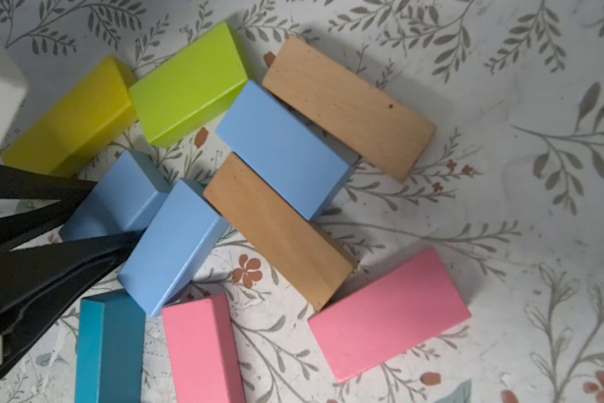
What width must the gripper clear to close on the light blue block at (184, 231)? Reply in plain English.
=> To fit around the light blue block at (184, 231), the fingers should spread 31 mm.
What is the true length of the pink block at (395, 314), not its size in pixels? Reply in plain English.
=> Tip to tip, the pink block at (395, 314) measures about 60 mm.
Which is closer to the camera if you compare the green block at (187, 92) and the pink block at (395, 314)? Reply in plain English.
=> Out of the green block at (187, 92) and the pink block at (395, 314), closest to the camera is the pink block.
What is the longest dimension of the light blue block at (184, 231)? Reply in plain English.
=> Measured along its longest side, the light blue block at (184, 231) is about 60 mm.
